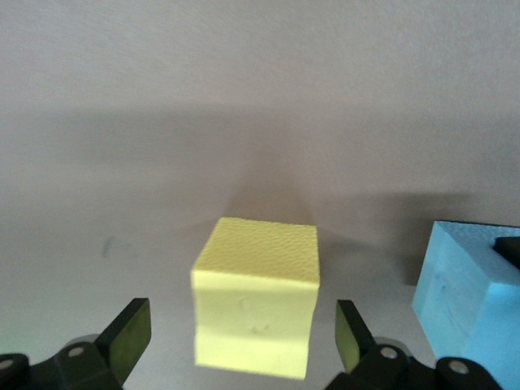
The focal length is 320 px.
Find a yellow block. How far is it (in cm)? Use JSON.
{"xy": [256, 296], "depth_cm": 14.7}
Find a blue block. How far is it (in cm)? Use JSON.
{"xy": [471, 301], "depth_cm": 13.3}
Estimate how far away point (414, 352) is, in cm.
22.2
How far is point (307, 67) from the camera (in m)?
0.163
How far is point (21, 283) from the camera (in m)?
0.247
